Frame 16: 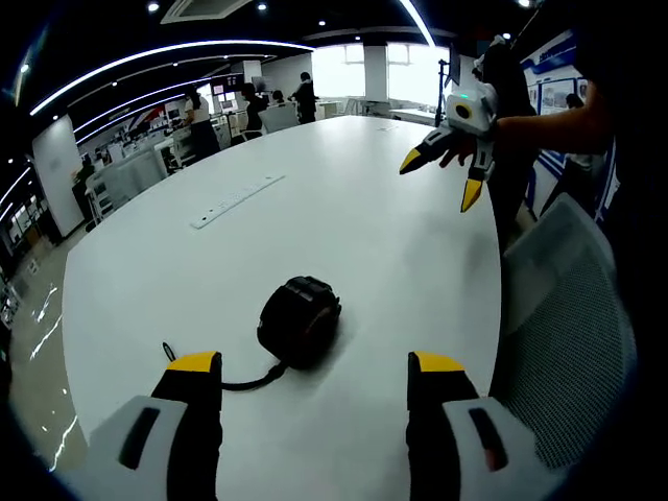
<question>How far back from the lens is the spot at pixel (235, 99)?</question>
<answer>287.5 cm</answer>
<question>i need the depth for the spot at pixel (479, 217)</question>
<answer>42.4 cm</answer>
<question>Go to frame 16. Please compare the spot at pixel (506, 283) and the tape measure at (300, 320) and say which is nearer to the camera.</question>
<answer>the tape measure at (300, 320)</answer>
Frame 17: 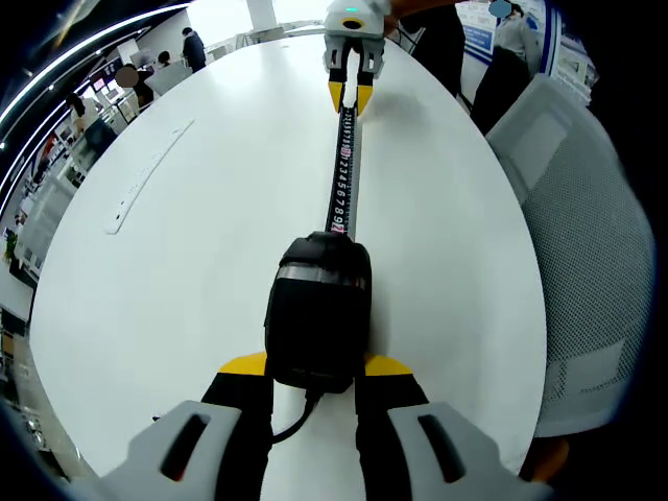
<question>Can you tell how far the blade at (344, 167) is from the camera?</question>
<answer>22.4 cm</answer>
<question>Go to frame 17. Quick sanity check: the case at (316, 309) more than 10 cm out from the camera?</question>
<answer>no</answer>
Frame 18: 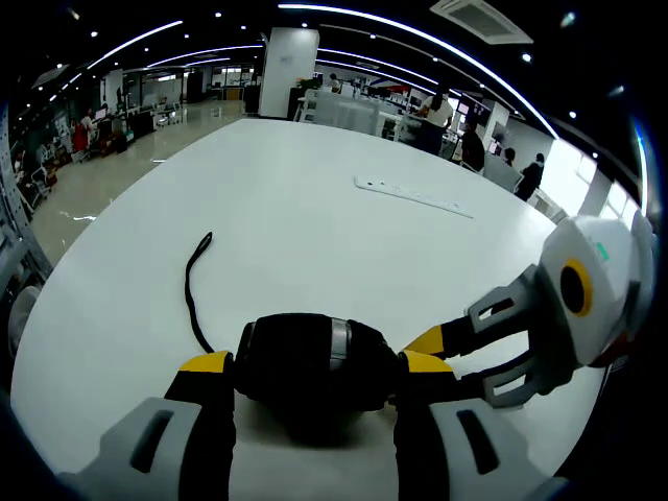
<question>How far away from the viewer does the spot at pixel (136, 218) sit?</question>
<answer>23.4 cm</answer>
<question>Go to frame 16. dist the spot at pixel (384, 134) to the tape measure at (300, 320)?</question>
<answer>122.0 cm</answer>
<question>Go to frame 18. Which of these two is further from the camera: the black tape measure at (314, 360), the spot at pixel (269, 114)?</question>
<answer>the spot at pixel (269, 114)</answer>
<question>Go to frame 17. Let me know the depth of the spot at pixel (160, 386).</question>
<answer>13.6 cm</answer>
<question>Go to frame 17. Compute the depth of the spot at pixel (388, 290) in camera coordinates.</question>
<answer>16.8 cm</answer>
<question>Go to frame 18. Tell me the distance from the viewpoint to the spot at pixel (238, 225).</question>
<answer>26.1 cm</answer>
